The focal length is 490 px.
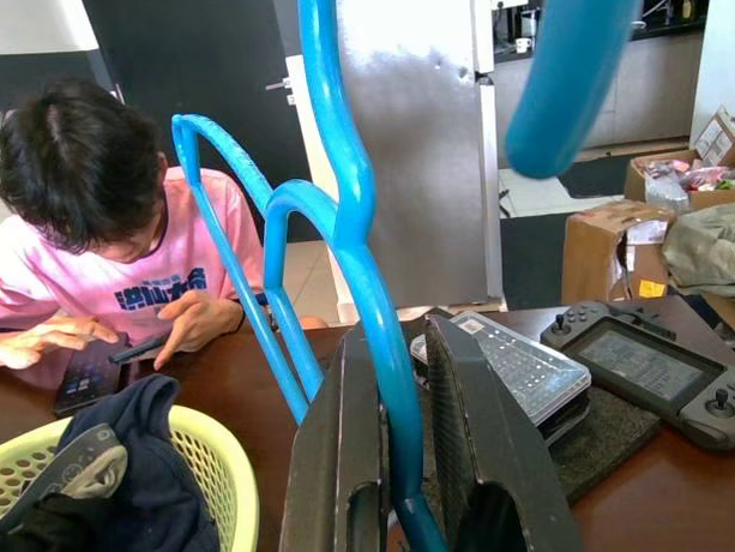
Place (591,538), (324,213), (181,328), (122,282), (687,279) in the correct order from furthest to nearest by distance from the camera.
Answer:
(687,279) > (122,282) > (181,328) > (591,538) > (324,213)

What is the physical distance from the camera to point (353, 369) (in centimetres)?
8.4

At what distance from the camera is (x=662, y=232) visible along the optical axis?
1.367 metres

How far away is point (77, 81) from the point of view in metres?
0.570

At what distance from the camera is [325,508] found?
6.2 centimetres

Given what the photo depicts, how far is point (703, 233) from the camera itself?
1238 millimetres

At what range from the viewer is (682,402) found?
15.69 inches

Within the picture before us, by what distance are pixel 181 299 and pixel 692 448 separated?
22.07 inches

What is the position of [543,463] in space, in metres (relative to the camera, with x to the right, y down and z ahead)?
(0.025, 0.026, 0.068)

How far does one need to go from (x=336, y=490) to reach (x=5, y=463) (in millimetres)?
473

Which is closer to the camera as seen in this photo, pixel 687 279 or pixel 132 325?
pixel 132 325

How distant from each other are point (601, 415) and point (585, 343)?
88 mm

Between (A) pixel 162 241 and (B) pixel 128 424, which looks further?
(A) pixel 162 241

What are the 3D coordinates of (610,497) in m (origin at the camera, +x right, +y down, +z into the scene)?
(0.180, 0.164, 0.362)

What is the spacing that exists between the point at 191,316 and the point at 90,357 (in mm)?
168

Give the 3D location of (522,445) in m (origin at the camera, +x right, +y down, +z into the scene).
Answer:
(0.022, 0.024, 0.070)

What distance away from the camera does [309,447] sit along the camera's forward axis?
0.071 metres

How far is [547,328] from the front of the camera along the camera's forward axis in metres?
0.509

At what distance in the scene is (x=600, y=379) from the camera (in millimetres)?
440

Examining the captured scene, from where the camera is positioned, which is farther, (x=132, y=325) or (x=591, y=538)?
(x=132, y=325)

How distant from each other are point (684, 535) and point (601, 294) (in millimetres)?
1181

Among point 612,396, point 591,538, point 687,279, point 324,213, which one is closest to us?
point 324,213

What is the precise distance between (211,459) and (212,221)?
0.756 feet
